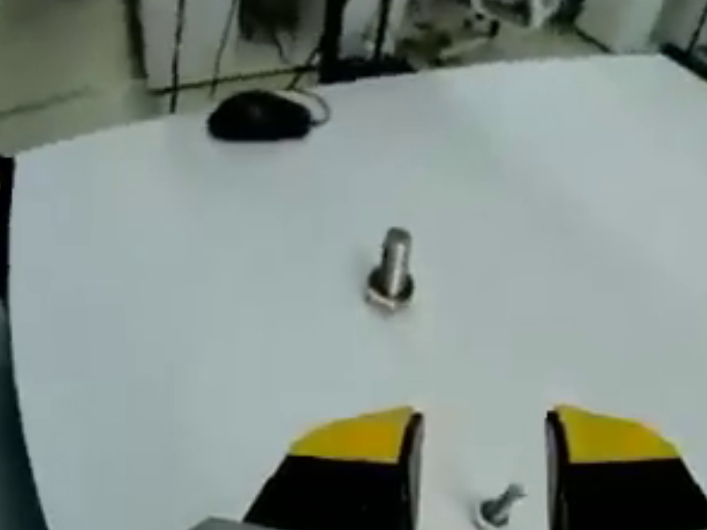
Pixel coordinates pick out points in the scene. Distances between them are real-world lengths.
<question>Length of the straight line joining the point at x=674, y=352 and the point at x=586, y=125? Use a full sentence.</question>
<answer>The real-world distance between the point at x=674, y=352 and the point at x=586, y=125 is approximately 0.376 meters.</answer>
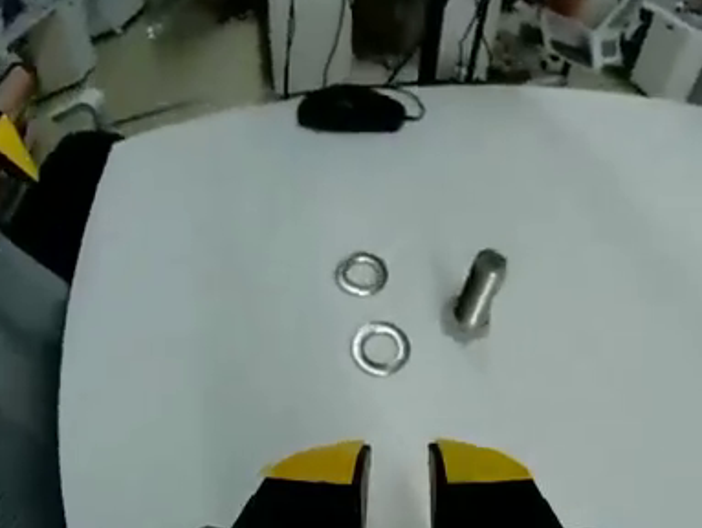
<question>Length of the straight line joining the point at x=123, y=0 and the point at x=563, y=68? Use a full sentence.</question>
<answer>The real-world distance between the point at x=123, y=0 and the point at x=563, y=68 is approximately 4.206 meters.</answer>
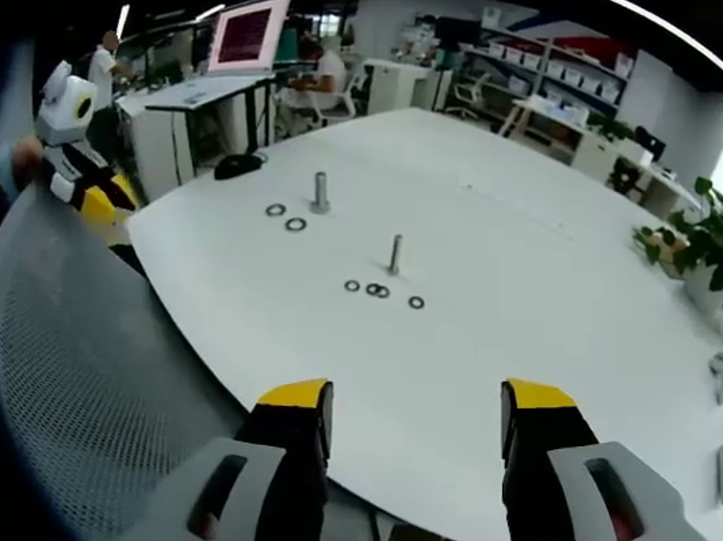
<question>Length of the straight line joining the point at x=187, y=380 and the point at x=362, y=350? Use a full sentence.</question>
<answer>The real-world distance between the point at x=187, y=380 and the point at x=362, y=350 is approximately 0.202 meters.</answer>
